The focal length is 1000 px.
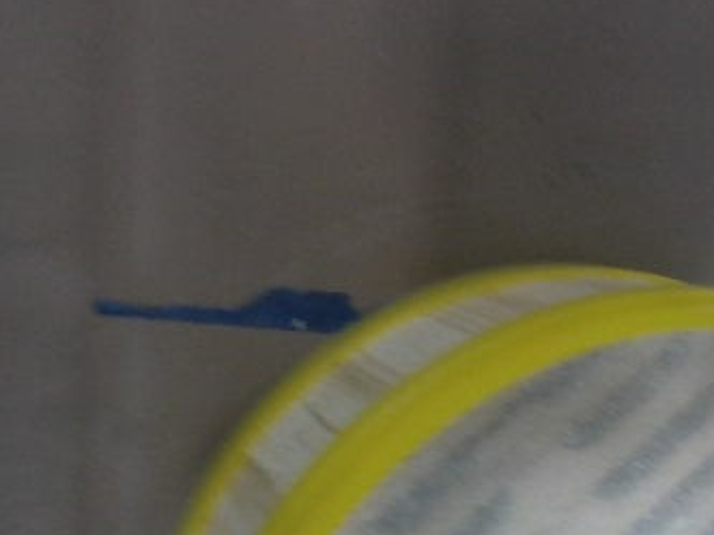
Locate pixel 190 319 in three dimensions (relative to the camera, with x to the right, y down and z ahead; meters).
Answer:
(-0.039, 0.012, 0.236)

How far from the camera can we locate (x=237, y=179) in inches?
9.31

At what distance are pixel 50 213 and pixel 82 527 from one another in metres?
0.074

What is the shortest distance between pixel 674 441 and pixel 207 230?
0.128 meters

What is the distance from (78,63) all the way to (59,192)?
1.11 inches

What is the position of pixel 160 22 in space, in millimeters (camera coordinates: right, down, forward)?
(-43, -54, 228)

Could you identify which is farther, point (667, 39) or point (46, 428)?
point (667, 39)

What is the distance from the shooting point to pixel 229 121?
0.770 ft

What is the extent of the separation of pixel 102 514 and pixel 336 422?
60mm

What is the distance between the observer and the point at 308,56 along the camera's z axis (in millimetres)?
238

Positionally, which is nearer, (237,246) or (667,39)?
(237,246)

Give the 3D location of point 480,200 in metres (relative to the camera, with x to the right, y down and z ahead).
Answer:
(0.031, -0.017, 0.254)

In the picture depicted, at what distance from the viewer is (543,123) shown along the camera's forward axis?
257 mm

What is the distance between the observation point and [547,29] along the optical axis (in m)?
0.254

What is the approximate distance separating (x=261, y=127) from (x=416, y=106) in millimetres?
38

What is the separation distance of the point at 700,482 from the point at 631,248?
0.065 m

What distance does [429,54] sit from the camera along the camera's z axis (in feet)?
0.809

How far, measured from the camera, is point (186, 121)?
0.232m

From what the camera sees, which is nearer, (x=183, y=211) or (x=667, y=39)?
(x=183, y=211)

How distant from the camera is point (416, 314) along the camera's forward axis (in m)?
0.250

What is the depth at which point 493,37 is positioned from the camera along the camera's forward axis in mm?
251
